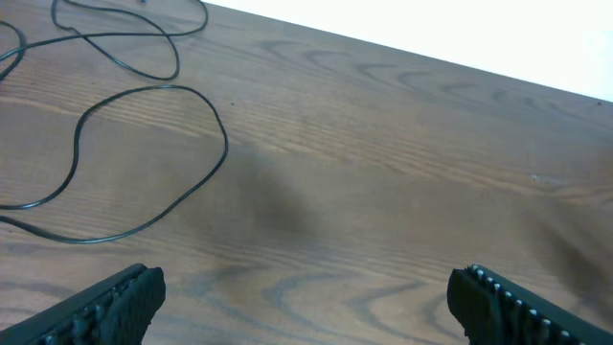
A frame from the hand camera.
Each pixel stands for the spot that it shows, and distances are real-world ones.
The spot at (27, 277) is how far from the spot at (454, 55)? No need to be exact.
847 mm
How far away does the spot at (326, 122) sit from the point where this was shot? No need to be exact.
548 mm
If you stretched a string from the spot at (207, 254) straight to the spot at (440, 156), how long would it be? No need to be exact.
428 mm
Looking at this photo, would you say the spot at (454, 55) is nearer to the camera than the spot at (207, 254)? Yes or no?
no
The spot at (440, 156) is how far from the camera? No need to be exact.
566 mm
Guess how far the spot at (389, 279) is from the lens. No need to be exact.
423 mm
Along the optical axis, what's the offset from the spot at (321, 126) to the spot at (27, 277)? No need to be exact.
-208 mm
